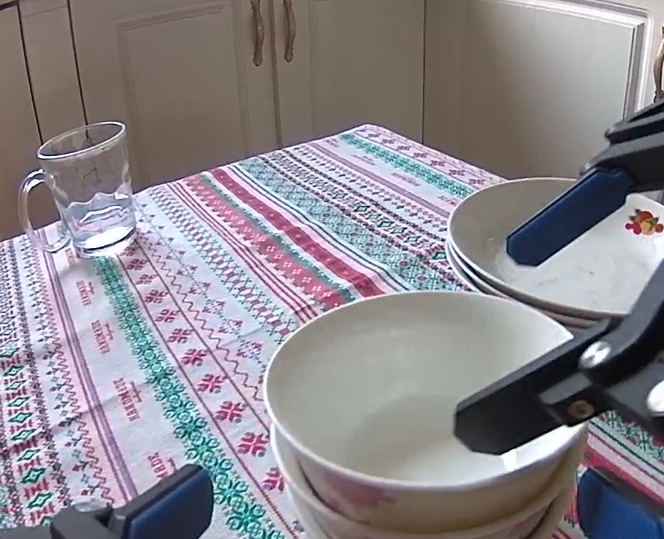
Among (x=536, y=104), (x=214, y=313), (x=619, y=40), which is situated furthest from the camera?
(x=536, y=104)

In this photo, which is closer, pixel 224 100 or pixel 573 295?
pixel 573 295

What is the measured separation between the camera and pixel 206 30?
1007 millimetres

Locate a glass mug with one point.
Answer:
(90, 193)

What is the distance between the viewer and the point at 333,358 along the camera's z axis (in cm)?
22.2

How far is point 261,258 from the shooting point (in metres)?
0.448

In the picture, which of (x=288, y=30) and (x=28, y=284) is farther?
(x=288, y=30)

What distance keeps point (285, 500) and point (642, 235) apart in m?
0.315

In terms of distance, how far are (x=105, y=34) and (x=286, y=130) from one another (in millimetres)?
430

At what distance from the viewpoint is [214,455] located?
0.280 metres

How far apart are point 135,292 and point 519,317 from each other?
299 millimetres

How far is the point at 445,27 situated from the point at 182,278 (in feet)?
3.260

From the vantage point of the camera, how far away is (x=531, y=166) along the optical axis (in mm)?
1108

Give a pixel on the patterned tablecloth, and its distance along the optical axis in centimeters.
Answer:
(106,341), 37.0 centimeters

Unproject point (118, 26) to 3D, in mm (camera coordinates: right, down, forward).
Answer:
(-381, -430, 914)

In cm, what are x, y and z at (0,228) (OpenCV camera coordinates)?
(-60.5, -8.8, 93.8)

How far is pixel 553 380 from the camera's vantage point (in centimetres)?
12.4

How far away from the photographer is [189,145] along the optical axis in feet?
3.571

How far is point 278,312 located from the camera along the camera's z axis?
38.2cm
